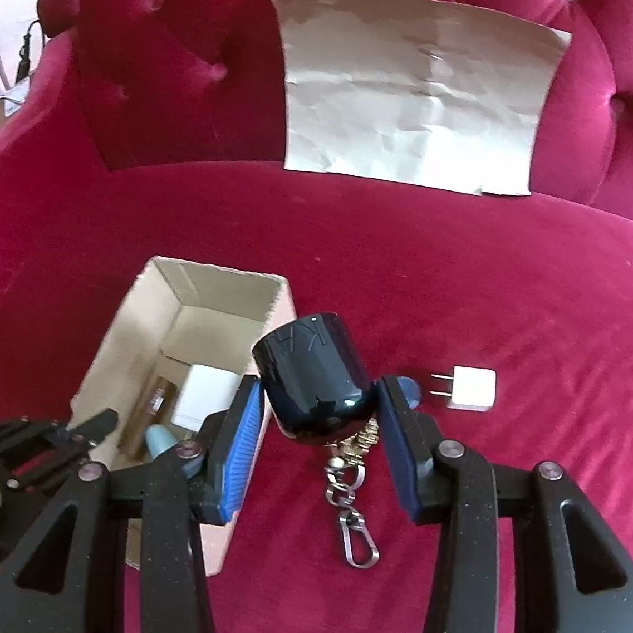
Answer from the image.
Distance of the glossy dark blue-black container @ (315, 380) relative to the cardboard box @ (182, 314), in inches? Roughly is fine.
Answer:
about 9 inches
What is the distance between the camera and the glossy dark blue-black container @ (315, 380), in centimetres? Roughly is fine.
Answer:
about 11 centimetres
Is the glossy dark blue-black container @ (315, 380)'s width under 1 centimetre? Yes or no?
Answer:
no
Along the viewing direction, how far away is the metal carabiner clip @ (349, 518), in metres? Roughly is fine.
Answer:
about 0.20 metres
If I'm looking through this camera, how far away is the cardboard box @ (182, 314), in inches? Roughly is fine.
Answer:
about 12 inches
